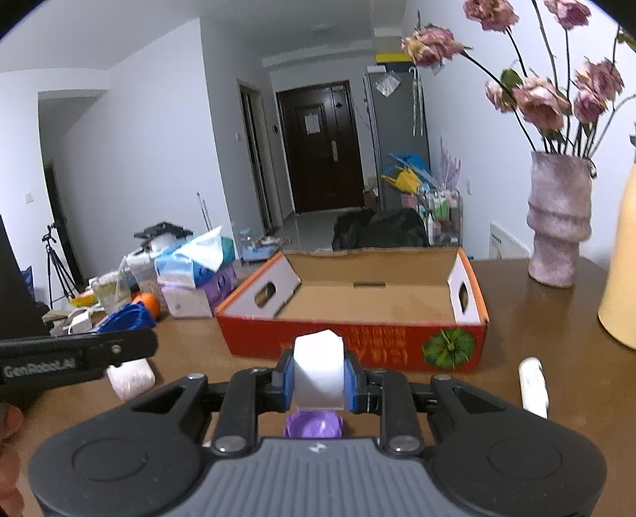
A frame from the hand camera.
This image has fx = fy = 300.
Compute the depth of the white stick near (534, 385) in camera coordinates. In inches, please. Roughly 8.9 inches.
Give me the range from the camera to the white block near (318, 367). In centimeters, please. Roughly 12.2 centimeters.
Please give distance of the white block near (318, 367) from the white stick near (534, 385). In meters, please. roughly 0.249 meters
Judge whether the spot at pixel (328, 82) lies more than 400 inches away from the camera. no
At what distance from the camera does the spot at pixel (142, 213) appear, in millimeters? 2766 millimeters.
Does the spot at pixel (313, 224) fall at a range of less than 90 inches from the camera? no
